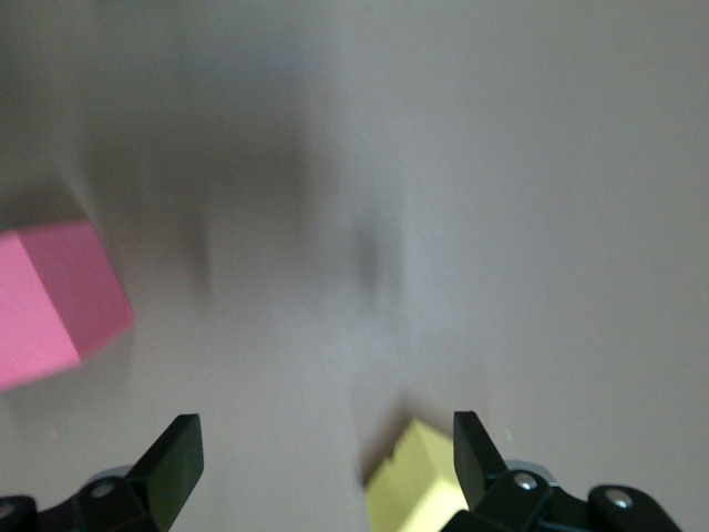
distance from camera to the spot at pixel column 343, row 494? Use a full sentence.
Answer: The spot at pixel column 343, row 494 is at a depth of 268 mm.
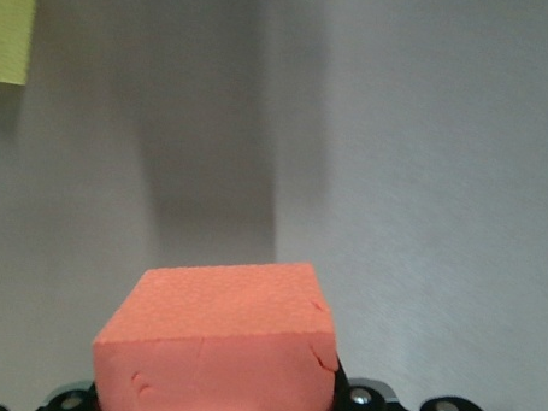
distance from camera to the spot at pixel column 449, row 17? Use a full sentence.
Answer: The spot at pixel column 449, row 17 is at a depth of 219 mm.
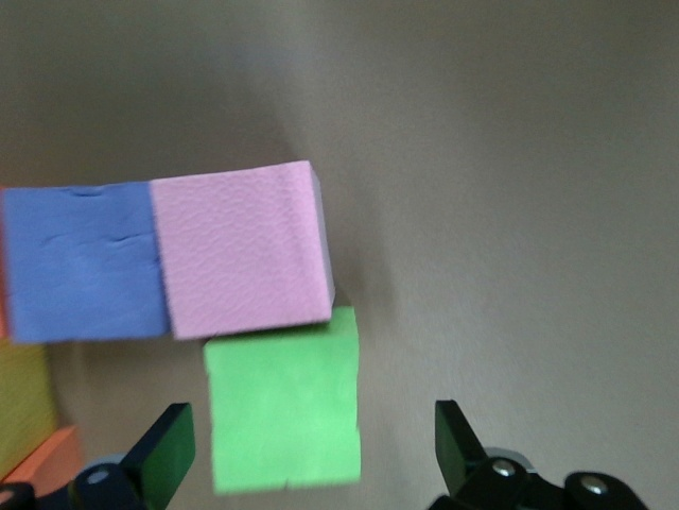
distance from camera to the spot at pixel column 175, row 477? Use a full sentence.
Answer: The spot at pixel column 175, row 477 is at a depth of 132 mm.
